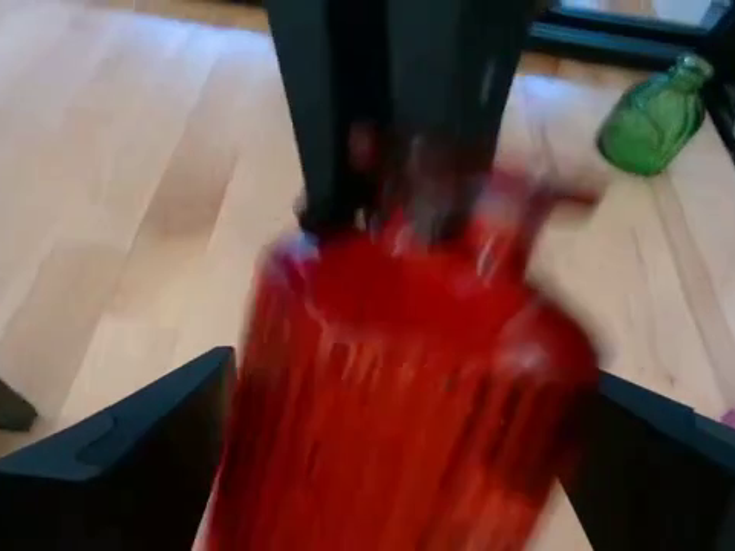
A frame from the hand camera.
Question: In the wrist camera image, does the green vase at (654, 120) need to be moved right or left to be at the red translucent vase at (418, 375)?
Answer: left

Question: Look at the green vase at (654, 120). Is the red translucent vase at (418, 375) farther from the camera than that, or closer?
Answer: closer

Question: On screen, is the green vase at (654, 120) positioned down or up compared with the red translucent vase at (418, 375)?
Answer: up

